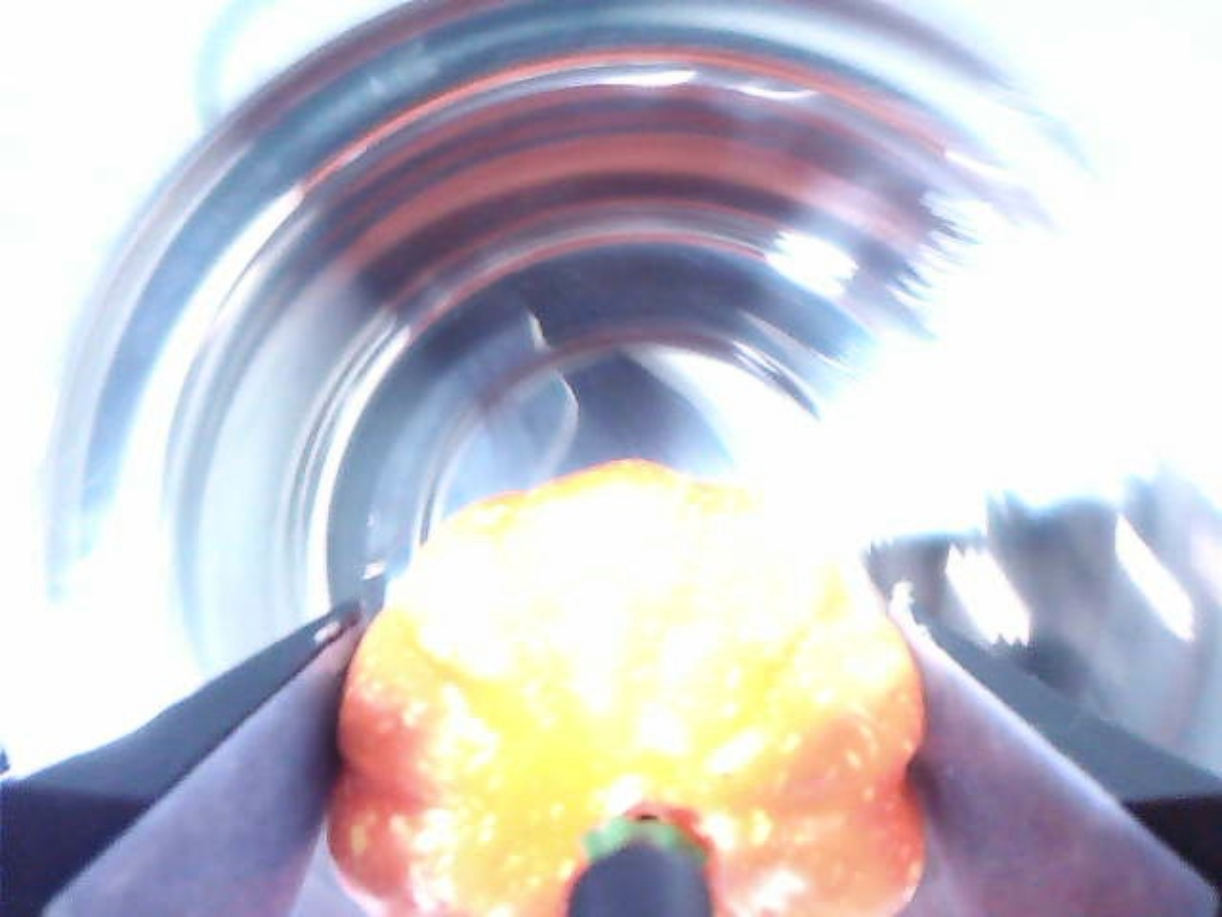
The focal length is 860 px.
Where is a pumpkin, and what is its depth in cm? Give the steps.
Pixel: (631, 696)
Opposite edges: (346, 688), (919, 688)
Apparent size = 919 − 346 = 573 px
Actual size ≈ 7.2 cm
Distance = focal length × actual size / apparent size = 860 × 7.2 / 573 = 10.8 cm
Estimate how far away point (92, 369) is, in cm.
19.9
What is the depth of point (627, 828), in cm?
8.9
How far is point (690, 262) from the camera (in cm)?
26.2
